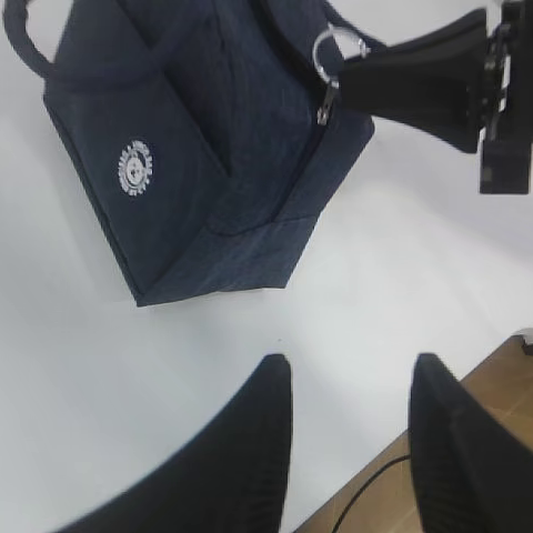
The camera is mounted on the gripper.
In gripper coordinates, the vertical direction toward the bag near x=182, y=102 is up.
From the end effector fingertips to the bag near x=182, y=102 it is 21 centimeters.
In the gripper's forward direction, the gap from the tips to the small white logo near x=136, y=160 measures 22 centimeters.
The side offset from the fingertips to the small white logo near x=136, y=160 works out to 13 centimeters left.
